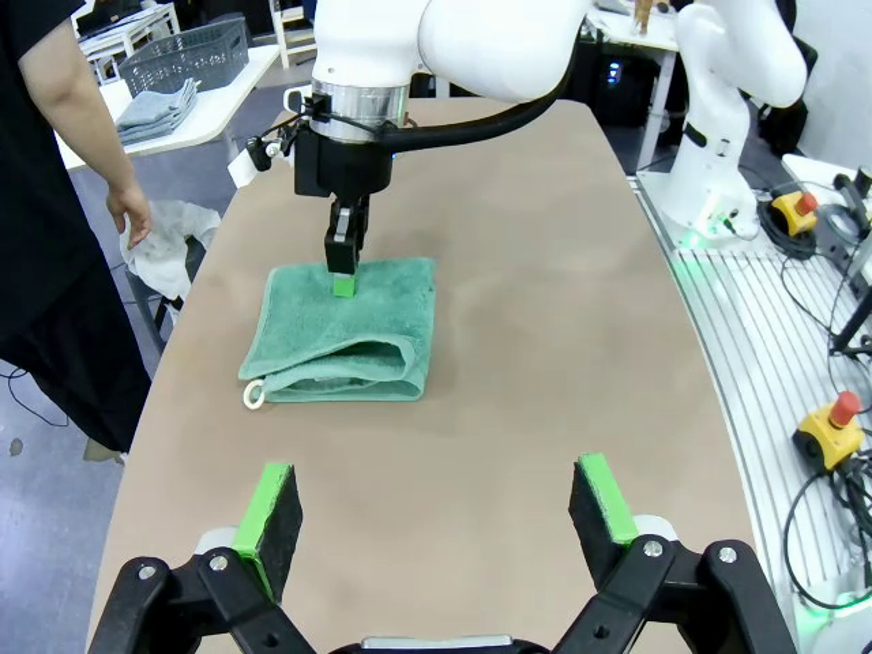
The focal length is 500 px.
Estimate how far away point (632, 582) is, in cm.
8.2
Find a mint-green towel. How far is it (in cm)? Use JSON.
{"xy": [322, 348], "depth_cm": 48.9}
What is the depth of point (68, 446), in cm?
138.3
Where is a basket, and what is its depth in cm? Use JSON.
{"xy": [210, 53], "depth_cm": 94.2}
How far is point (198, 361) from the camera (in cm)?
49.8
